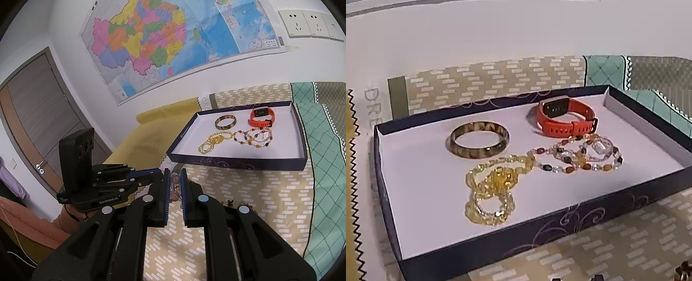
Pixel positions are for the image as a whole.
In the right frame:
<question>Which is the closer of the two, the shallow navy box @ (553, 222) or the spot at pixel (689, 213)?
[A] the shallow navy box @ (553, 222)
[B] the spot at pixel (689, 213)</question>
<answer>A</answer>
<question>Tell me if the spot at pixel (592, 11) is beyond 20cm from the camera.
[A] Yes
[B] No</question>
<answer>A</answer>
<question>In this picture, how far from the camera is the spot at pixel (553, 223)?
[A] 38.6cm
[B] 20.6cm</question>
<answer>B</answer>
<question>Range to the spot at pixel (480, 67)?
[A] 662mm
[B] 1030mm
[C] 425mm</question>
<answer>C</answer>
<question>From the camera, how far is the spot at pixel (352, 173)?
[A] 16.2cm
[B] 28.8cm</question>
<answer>B</answer>
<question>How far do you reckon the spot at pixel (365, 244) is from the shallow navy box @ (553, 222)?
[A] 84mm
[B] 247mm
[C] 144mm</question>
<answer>C</answer>
